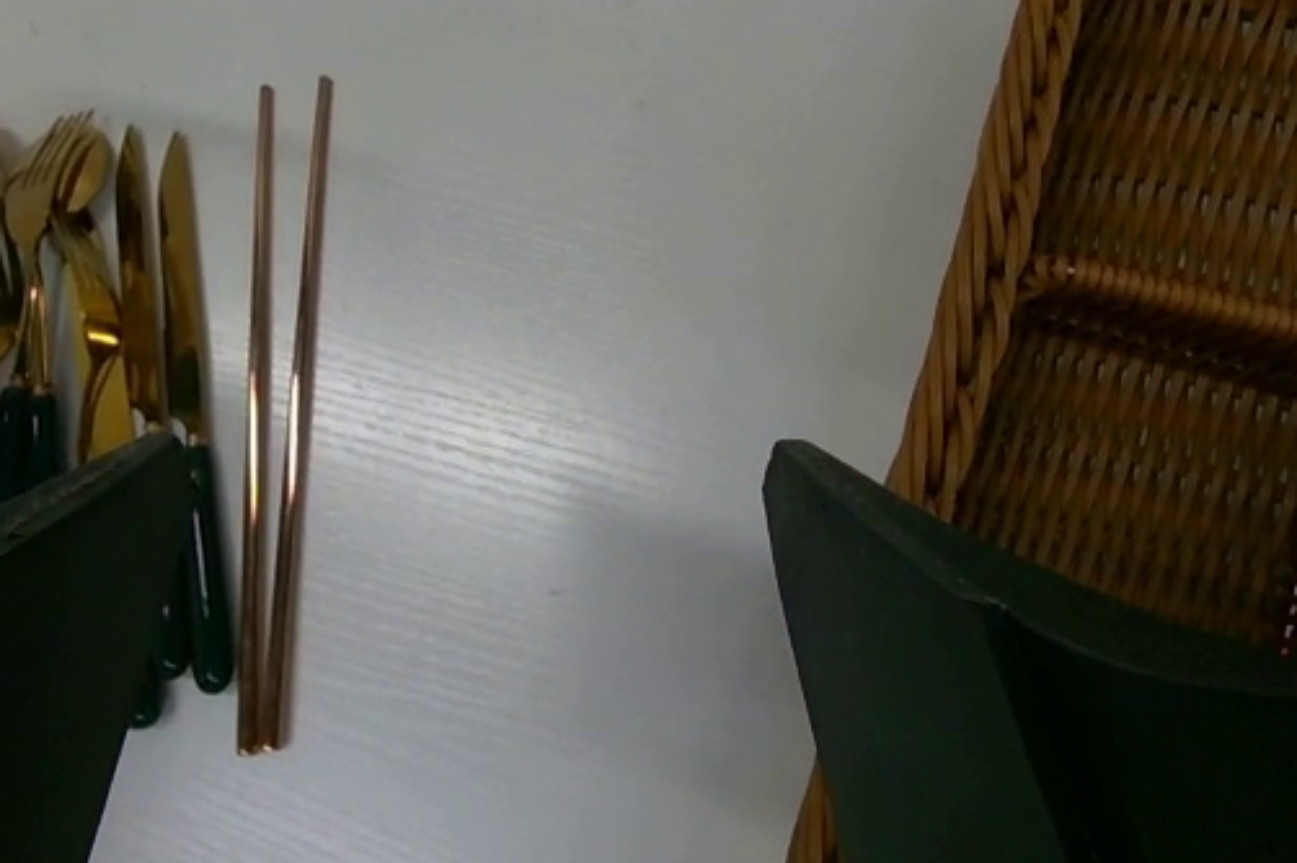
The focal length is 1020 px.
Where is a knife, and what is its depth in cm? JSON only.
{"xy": [182, 246], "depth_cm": 36.2}
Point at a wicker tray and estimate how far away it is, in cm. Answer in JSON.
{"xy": [1112, 417], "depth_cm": 28.1}
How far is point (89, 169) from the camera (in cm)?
37.0
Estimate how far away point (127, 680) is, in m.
0.128
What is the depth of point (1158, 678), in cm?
6.4
